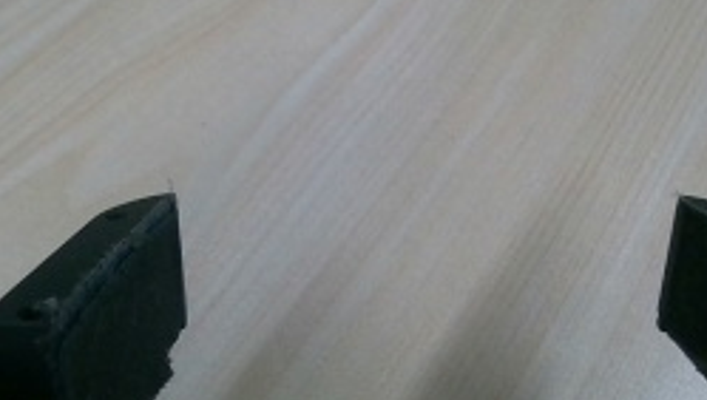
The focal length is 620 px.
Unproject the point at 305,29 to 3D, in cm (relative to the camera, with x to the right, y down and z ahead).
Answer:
(-1.3, -4.6, 16.4)

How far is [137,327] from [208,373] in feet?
0.153

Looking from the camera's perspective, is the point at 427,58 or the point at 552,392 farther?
the point at 427,58

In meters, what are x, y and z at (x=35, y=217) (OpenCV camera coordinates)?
(-0.070, 0.004, 0.137)

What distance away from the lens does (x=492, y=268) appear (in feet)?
0.444

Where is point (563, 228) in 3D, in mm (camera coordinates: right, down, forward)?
(48, 6, 140)

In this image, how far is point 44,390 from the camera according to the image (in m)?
0.064

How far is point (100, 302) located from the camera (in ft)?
0.235

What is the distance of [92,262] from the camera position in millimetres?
73

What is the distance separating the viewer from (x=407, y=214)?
0.461ft

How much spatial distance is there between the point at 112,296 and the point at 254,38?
0.339 feet

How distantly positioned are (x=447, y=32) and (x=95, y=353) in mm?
126

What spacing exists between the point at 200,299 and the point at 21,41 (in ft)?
0.285

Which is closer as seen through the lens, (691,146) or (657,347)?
(657,347)

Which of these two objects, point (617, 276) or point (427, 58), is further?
point (427, 58)

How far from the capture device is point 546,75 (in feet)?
0.524

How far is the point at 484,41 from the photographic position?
0.164 meters

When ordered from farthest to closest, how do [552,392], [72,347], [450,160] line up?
[450,160]
[552,392]
[72,347]

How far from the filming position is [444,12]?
0.168 meters

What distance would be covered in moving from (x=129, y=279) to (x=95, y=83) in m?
0.092

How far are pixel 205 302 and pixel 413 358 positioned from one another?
0.045 meters

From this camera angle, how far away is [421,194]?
143 millimetres

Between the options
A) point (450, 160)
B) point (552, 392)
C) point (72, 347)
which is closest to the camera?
point (72, 347)
